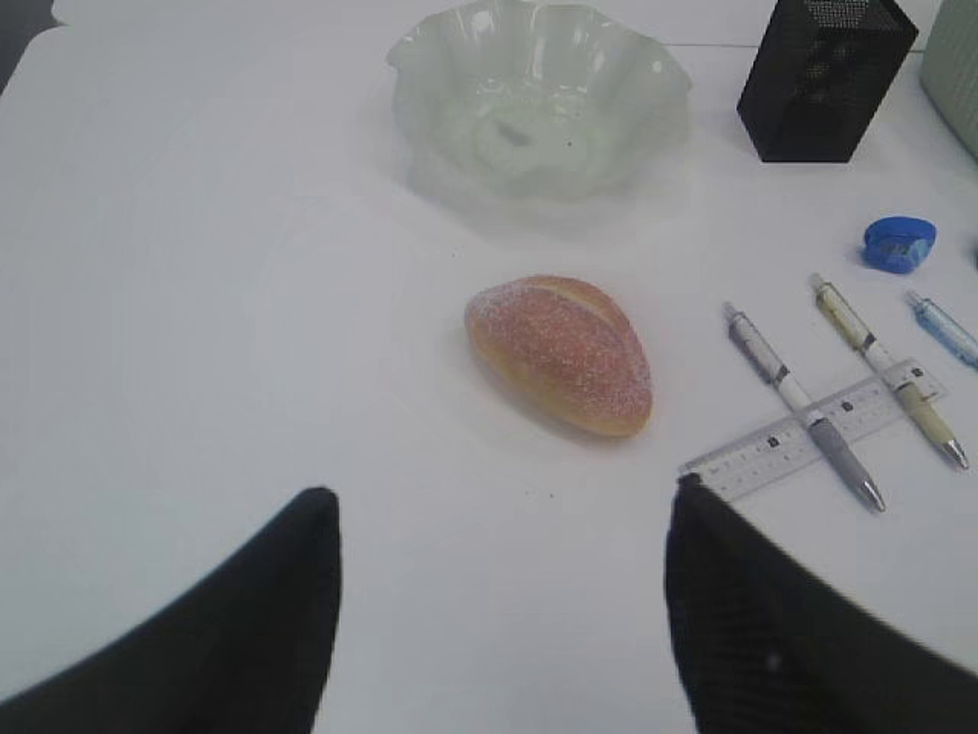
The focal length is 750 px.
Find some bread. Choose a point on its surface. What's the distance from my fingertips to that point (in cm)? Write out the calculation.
Where the fingertips would meet: pixel (504, 540), depth ~ 12.0 cm
Bread: pixel (561, 349), depth ~ 37.2 cm
Ahead = object depth - fingertip depth = 37.2 - 12.0 = 25.2 cm
Right of the fingertips ~ 3.3 cm
Down from the fingertips ~ -2.8 cm
Straight-line distance = sqrt(ahead**2 + right**2 + down**2) = sqrt(25.2**2 + 3.3**2 + (-2.8)**2) = 25.6 cm
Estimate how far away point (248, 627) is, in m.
0.08
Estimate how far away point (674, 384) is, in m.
0.44
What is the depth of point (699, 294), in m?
0.48
